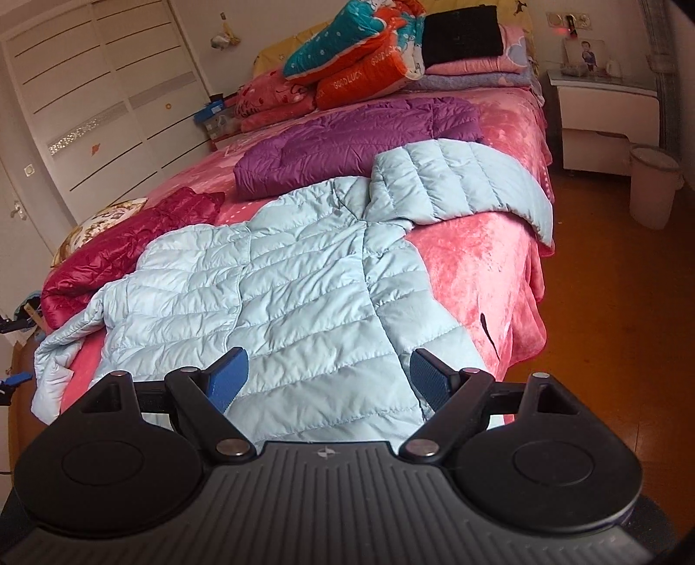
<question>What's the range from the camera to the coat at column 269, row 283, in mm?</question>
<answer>It's about 361 millimeters away.</answer>
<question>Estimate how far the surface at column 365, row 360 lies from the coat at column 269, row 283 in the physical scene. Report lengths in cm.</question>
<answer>Straight line: 16.5 centimeters.</answer>
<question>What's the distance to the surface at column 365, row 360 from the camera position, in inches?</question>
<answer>Its depth is about 9.3 inches.</answer>
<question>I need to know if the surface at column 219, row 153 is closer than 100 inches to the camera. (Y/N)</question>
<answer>Y</answer>
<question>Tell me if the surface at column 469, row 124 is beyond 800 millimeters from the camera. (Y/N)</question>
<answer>N</answer>
